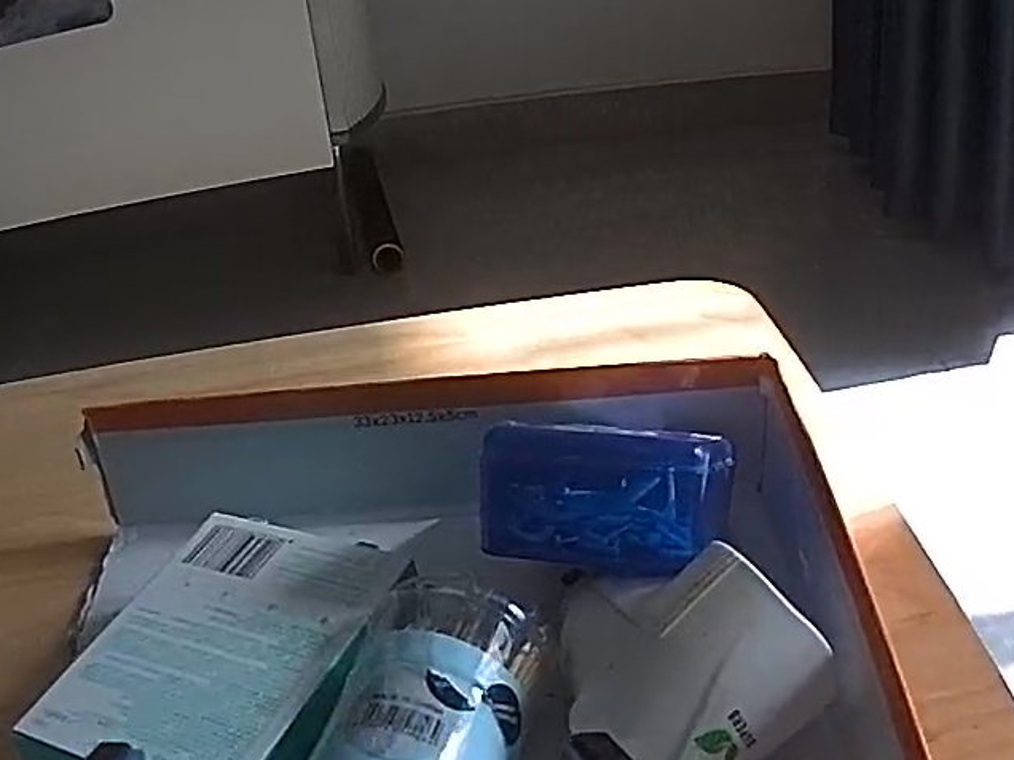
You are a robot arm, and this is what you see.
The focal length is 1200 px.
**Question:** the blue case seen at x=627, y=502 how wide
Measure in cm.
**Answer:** 3.6

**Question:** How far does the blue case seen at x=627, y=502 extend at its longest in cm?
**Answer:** 6.2

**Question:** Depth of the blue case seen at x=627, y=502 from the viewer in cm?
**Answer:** 28.6

